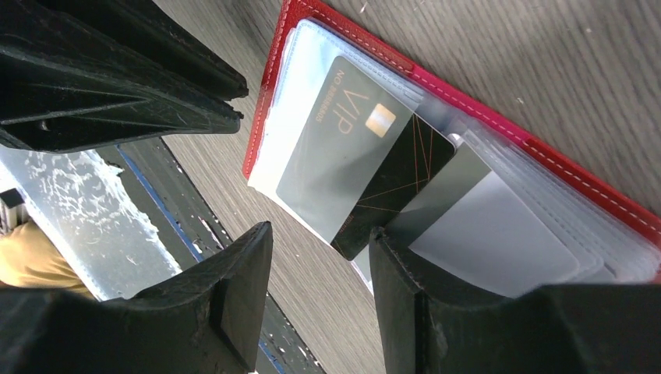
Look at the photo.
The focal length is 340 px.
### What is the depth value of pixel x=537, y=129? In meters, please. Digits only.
0.106

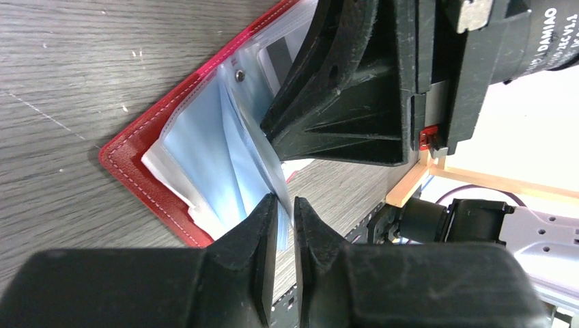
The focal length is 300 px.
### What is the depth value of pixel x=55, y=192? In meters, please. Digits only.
0.109

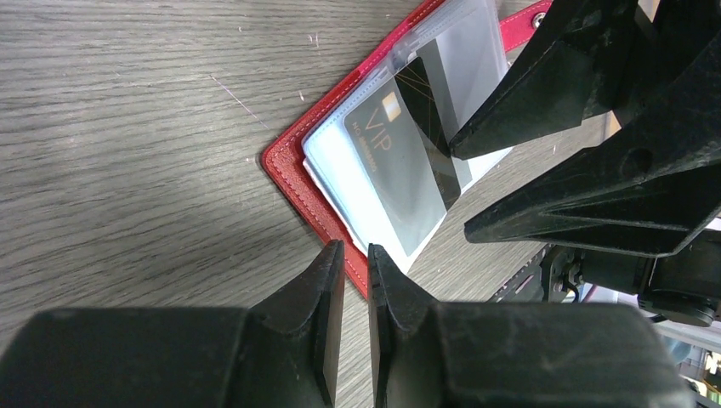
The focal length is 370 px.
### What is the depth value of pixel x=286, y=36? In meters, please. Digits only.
0.133

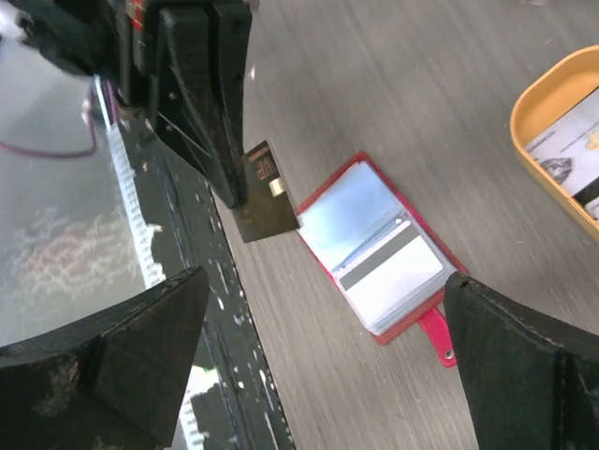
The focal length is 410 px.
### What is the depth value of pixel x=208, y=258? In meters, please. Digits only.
0.469

